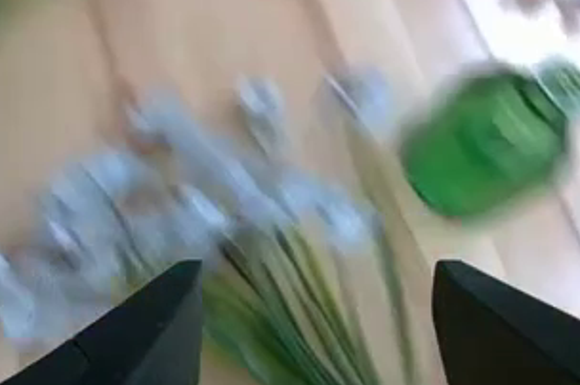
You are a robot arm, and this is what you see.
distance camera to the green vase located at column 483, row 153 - 269 mm
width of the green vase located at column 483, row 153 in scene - 57 mm
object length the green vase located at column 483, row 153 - 88 mm
